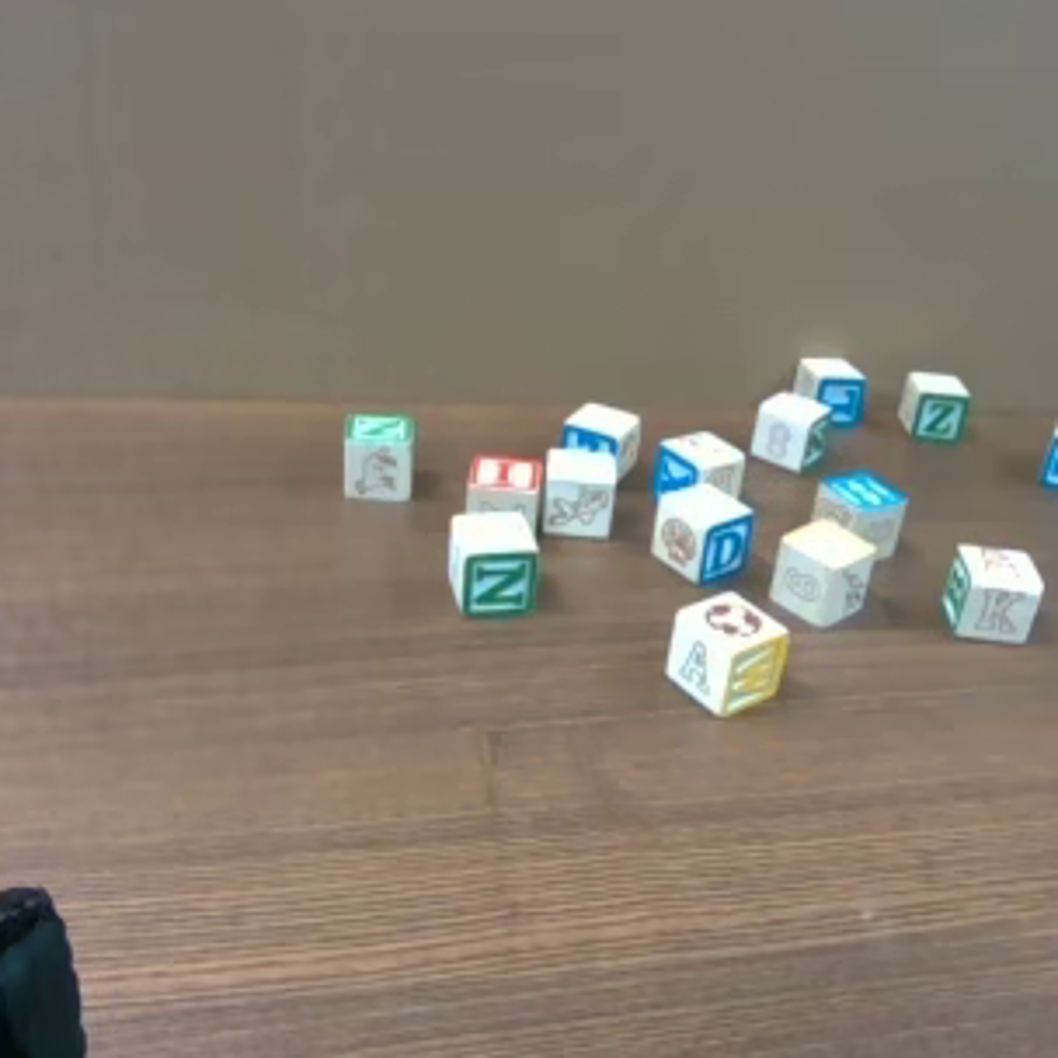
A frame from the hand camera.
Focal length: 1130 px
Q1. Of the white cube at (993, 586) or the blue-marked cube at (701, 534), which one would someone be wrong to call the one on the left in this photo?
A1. The white cube.

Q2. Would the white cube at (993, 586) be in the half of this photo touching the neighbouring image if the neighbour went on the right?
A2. Yes.

